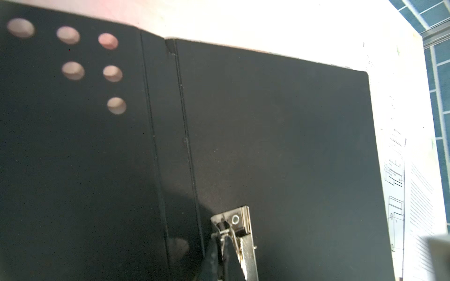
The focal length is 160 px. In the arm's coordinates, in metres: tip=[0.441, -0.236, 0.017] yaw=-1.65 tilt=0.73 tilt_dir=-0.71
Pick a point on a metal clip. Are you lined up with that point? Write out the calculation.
Metal clip: at (243, 219)
Going straight down, the gripper lands at: (211, 238)
Error right in the picture ~ 0.022 m
Error up in the picture ~ 0.009 m
Picture right, in the arm's axes = (cos(yaw), sin(yaw)) = (cos(-1.65), sin(-1.65)) = (-0.079, -0.997)
Picture up, in the arm's axes = (-sin(yaw), cos(yaw)) = (0.997, -0.079)
Move = error right * picture right + error up * picture up = 0.022 * (-0.079, -0.997) + 0.009 * (0.997, -0.079) = (0.007, -0.023) m
Goal = tip + move = (0.441, -0.236) + (0.007, -0.023) = (0.448, -0.259) m
Distance to move = sqrt(0.007**2 + (-0.023)**2) = 0.024 m
Lined up (within 0.02 m)? 0.024 >= 0.02, so no
